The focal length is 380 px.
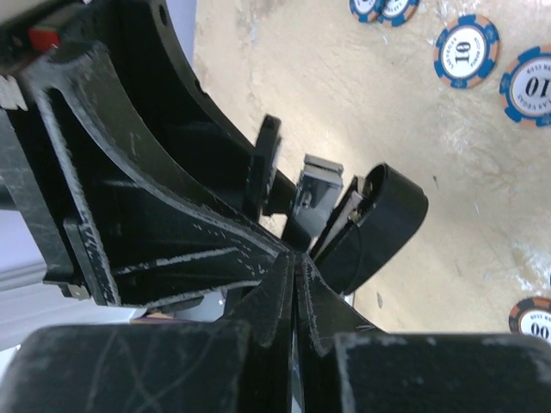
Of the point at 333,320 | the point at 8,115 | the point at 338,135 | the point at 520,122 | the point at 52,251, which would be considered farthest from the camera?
the point at 338,135

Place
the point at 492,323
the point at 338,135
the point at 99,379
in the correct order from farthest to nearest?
the point at 338,135 → the point at 492,323 → the point at 99,379

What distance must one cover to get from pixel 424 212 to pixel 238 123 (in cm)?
36.2

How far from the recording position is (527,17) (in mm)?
180

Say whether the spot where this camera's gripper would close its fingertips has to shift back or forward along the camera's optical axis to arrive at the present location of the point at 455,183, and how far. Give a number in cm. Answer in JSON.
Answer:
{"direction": "forward", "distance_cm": 8.7}

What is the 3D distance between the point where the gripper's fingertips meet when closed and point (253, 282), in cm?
2.7

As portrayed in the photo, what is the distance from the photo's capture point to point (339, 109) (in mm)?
313

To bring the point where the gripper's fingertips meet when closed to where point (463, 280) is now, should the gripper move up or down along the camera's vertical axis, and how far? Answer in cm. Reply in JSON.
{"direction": "down", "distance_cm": 2.2}

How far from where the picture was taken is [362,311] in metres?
0.344

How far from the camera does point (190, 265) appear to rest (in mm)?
160

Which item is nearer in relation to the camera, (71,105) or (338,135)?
(71,105)

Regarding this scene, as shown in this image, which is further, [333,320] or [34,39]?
[34,39]

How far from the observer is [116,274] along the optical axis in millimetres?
141

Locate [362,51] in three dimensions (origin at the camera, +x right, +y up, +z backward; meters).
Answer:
(0.065, 0.116, -0.277)

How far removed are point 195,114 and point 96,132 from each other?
70 mm

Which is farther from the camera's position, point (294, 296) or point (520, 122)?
point (520, 122)

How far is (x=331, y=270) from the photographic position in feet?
0.557

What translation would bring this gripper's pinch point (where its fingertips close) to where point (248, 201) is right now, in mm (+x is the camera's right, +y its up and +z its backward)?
(-18, 30, -1)

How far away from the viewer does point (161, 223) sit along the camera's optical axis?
5.62 inches

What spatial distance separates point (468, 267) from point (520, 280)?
3.3 cm

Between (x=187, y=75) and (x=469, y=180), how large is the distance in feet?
0.574

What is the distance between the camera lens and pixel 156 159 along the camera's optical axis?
12.2cm

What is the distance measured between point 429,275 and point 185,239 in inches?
7.64

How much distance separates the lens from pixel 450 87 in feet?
0.734

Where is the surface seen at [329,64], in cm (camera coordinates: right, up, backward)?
(4.5, 11.9, -31.2)

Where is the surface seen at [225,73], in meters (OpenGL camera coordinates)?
(-0.061, 0.167, -0.476)

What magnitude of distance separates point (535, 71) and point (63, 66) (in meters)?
0.206
